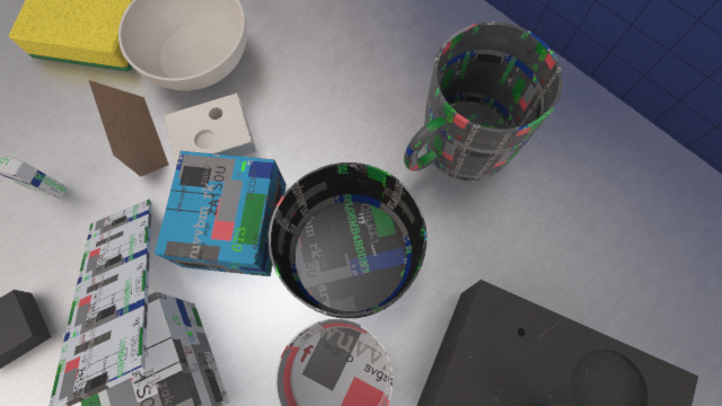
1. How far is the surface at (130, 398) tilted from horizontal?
0 deg
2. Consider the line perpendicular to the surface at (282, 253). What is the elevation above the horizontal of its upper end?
7 deg
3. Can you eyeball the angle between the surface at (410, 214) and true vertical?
5 deg
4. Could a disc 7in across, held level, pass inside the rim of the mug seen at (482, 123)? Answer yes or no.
No
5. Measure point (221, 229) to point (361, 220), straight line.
4in
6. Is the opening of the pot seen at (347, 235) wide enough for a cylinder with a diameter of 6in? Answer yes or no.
No
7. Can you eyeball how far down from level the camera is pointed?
72 deg
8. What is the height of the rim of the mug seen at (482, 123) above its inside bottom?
4in
